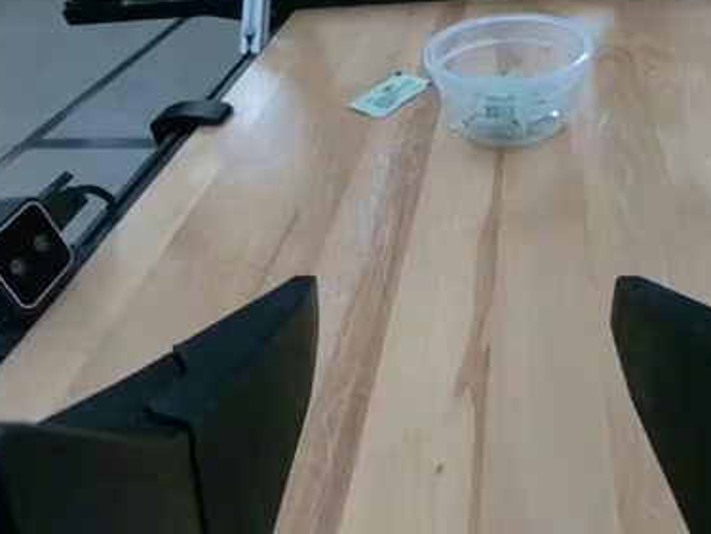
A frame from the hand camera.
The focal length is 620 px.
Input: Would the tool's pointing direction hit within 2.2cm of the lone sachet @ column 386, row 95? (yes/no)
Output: No.
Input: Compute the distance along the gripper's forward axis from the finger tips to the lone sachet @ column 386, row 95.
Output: 14.3in.
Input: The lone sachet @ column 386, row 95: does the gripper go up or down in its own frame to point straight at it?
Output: Down.
